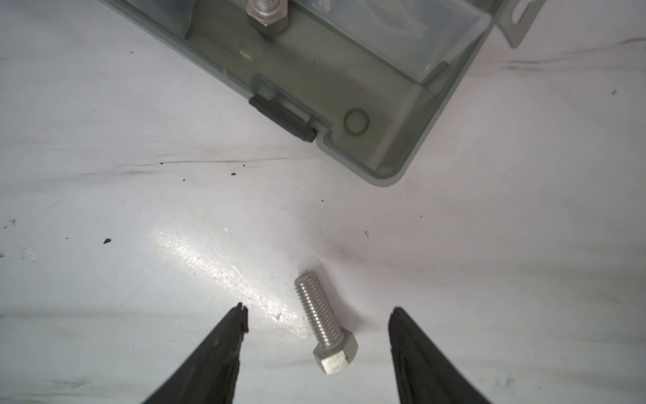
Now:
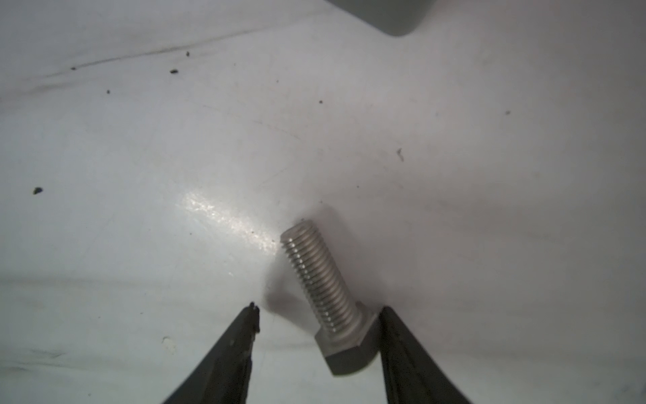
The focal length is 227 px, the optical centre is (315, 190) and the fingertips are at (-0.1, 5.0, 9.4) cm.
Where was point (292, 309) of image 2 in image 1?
[295, 334]
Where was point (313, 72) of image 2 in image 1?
[319, 184]
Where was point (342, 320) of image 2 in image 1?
[332, 337]
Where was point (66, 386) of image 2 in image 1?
out of view
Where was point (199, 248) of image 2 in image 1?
[231, 288]
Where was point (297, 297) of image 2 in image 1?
[299, 325]
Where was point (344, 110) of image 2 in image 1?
[336, 206]
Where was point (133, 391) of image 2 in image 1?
out of view
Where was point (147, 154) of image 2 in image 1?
[204, 221]
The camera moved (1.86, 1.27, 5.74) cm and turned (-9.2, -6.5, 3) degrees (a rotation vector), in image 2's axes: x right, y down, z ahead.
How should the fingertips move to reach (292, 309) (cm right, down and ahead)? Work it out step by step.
Same point in image 1: (295, 334)
Lens distortion: small
Corrected for the turn = (295, 334) rotated by (9.2, 6.5, -3) degrees = (327, 287)
Shift in x = 327 - 292 = 35 px
Pixels from centre = 327 - 315 = 12 px
Depth = (focal length * move right - pixels from centre * move ahead) / shift = (227 * 1.86 - 12 * 5.74) / 35 = (422.22 - 68.88) / 35 = 353.34 / 35 = 10.1 cm
Right of the camera ~ -1.0 cm
Down from the camera ~ 5.0 cm
From the fingertips = (right, down, depth) - fingertips = (-1.0, 5.0, 10.1) - (-0.1, 5.0, 9.4) = (-0.9, 0.0, 0.7) cm
Would the fingertips close on that exact spot? maybe
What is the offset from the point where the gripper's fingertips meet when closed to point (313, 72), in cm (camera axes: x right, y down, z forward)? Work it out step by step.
Same point in image 1: (319, 184)
Lens distortion: small, but non-square pixels can throw off triangulation
Depth by eye ~ 8.1 cm
Right of the camera ~ 0.0 cm
Down from the camera ~ -3.9 cm
From the fingertips = (right, down, depth) - fingertips = (0.0, -3.9, 8.1) - (-0.1, 5.0, 9.4) = (0.1, -8.9, -1.3) cm
Would the fingertips close on that exact spot? no
